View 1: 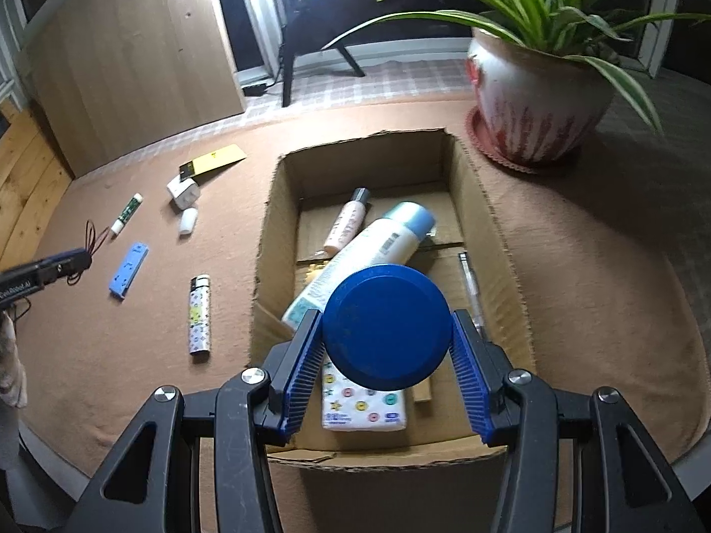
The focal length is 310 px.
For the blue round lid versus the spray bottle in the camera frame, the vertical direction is down.
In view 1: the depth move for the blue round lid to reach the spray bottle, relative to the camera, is farther
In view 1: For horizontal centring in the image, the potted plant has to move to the left.
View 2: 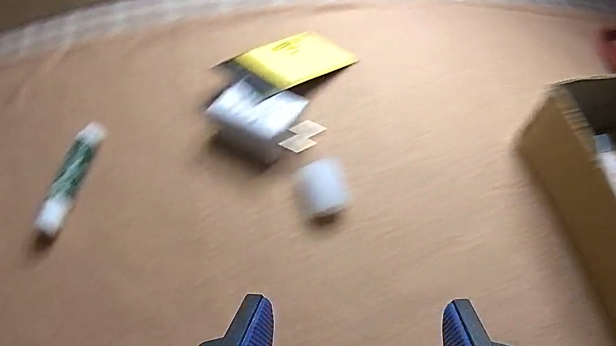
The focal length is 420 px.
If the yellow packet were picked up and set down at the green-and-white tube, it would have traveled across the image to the left.
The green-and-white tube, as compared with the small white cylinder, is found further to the left in the image.
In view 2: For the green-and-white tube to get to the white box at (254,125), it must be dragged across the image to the right.
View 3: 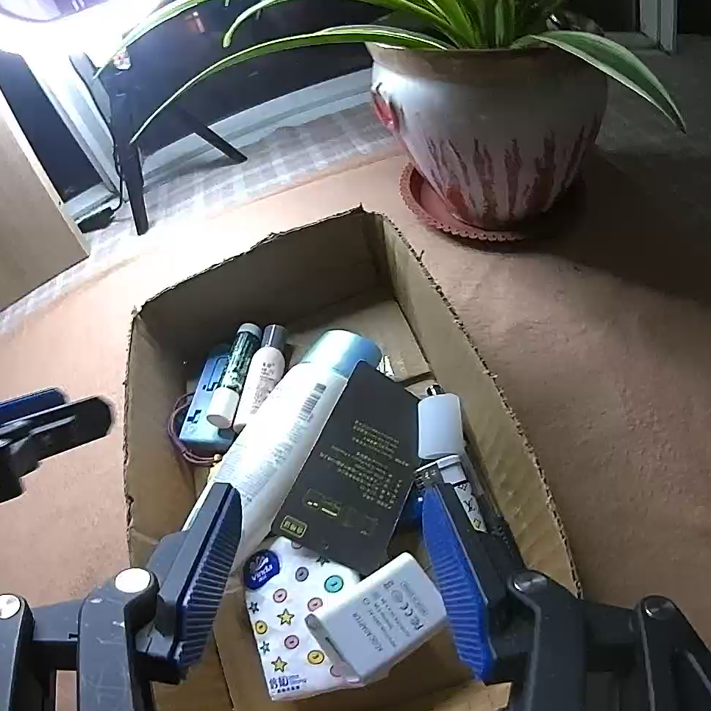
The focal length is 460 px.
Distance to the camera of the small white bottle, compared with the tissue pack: farther.
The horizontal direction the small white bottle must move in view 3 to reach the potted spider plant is right.
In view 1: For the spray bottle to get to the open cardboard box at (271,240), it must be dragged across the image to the left.
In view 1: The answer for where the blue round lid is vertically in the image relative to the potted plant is down.
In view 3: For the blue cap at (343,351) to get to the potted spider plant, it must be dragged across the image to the right.
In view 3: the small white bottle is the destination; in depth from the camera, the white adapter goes farther
